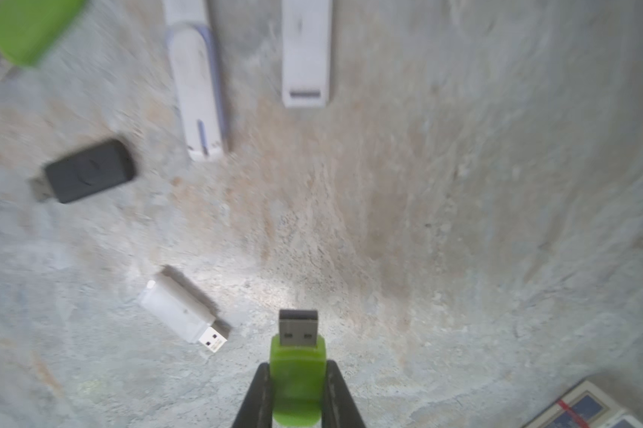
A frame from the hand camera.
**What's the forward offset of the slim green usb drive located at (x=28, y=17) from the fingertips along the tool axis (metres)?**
0.067 metres.

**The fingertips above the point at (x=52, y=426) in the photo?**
Yes.

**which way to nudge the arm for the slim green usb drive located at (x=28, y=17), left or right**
Left.

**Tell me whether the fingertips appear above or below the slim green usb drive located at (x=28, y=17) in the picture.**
Below.

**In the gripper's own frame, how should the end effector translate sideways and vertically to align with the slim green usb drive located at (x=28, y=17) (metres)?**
0.112 metres left and 0.114 metres up.

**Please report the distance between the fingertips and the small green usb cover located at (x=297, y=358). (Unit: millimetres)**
18 millimetres.

